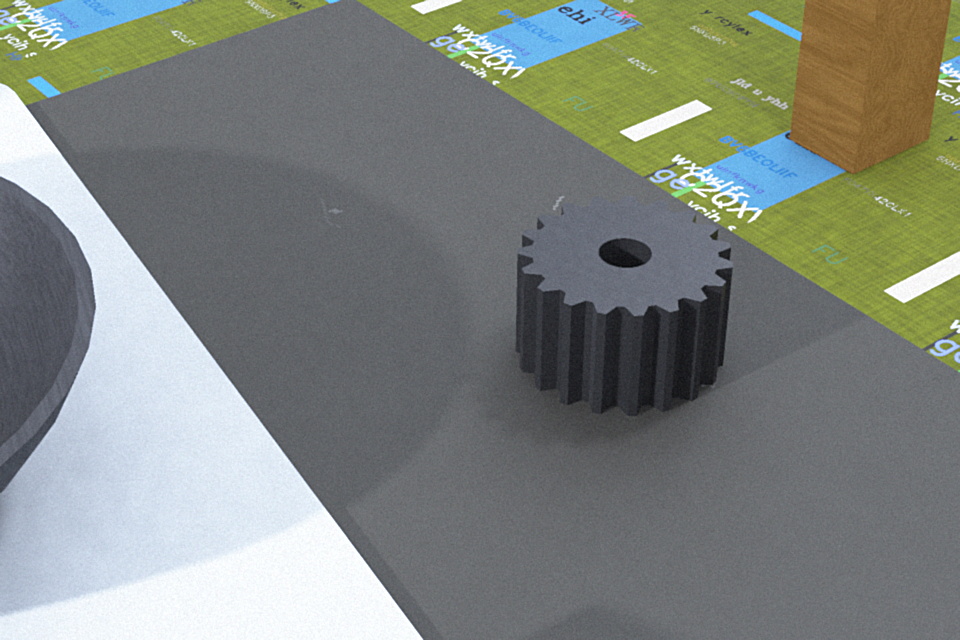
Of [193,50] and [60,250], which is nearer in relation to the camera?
[60,250]

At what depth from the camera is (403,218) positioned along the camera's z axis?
1.392ft

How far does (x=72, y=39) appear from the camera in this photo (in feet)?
7.254

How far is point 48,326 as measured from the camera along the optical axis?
34.7cm

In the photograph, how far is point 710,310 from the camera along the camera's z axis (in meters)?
0.365

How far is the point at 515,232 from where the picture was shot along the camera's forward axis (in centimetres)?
42.0

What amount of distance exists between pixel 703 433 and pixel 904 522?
0.042 m

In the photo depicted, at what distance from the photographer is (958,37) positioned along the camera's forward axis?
2224 mm

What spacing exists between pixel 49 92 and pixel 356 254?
69.72 inches

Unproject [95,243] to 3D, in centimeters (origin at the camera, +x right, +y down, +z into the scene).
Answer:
(-8.3, -1.6, 41.2)

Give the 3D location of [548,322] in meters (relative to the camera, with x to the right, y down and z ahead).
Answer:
(0.013, 0.000, 0.365)

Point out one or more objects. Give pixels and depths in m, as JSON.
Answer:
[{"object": "gear", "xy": [622, 304], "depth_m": 0.357}]

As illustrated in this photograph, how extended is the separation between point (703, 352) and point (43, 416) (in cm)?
13.0

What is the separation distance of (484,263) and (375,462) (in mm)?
69

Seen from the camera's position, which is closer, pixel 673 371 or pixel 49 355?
pixel 49 355

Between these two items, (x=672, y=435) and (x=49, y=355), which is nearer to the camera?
(x=49, y=355)

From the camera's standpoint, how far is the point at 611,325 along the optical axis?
0.358 meters

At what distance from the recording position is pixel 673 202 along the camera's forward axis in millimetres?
430
